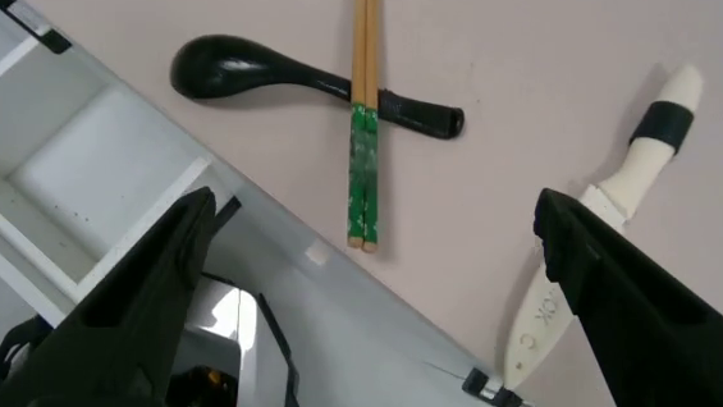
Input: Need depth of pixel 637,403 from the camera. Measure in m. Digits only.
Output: 0.082
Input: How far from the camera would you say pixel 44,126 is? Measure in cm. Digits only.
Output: 62.7
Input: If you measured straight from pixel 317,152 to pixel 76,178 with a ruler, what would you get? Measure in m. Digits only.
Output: 0.591
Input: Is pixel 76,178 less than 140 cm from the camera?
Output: yes
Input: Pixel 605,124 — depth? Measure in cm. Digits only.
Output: 25.3
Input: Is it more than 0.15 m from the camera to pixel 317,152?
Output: yes
